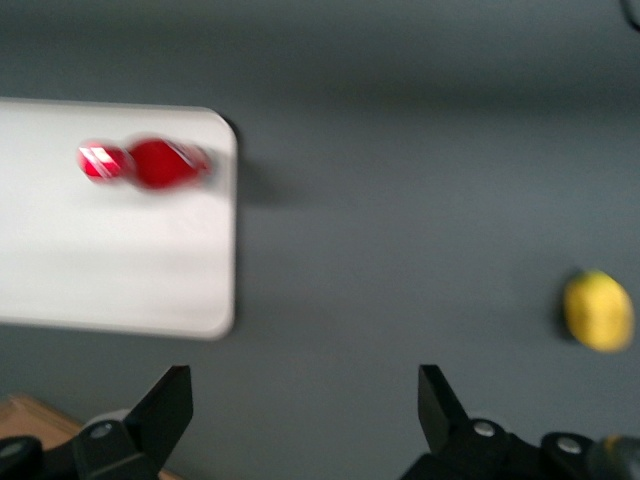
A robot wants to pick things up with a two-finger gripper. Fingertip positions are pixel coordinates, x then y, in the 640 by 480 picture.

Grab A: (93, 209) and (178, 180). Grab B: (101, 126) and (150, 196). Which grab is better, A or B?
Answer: B

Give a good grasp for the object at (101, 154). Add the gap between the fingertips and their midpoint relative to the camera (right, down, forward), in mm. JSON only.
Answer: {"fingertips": [[136, 134], [137, 195]], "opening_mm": 47, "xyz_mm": [-148, -59, 302]}

